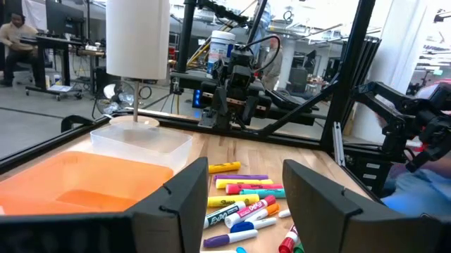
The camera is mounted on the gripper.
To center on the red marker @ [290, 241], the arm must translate right.
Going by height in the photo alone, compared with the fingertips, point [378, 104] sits higher.
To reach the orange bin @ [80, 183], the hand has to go left.
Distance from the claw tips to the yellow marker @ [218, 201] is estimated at 276 mm.
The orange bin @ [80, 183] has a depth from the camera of 381 mm.
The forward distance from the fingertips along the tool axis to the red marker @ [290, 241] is 129 mm.
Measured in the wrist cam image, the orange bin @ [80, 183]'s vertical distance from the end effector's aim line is 161 mm down.
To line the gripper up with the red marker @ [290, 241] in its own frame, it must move 181 mm down.
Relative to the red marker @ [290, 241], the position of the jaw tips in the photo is higher.
